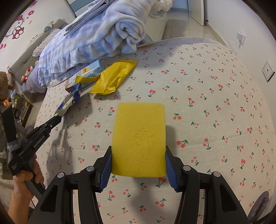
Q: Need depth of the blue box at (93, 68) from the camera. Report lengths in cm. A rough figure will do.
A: Roughly 23 cm
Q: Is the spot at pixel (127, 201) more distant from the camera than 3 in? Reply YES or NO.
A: YES
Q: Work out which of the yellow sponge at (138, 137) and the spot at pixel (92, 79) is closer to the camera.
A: The yellow sponge at (138, 137)
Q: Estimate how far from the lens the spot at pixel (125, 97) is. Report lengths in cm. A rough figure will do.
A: Roughly 21 cm
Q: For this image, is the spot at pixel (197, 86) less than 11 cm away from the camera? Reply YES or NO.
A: NO
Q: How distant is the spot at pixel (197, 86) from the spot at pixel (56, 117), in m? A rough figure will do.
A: Roughly 0.31 m
